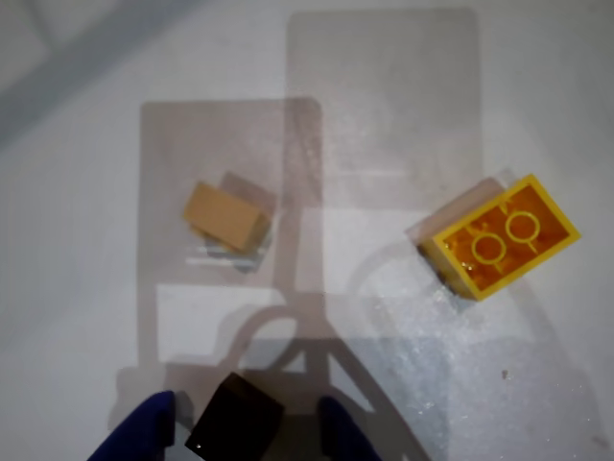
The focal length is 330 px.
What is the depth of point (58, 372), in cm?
8.3
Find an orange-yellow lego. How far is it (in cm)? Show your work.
Position in the image: (491, 247)
Endpoints: (479, 208), (522, 275)
Span in the image = √((522 - 479)² + (275 - 208)²) = 80 px
Actual span ≈ 1.5 cm
Distance from the camera = focal length × actual span / span in the image = 330 × 1.5 / 80 = 6.2 cm
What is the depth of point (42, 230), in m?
0.086
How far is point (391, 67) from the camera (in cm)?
7.9
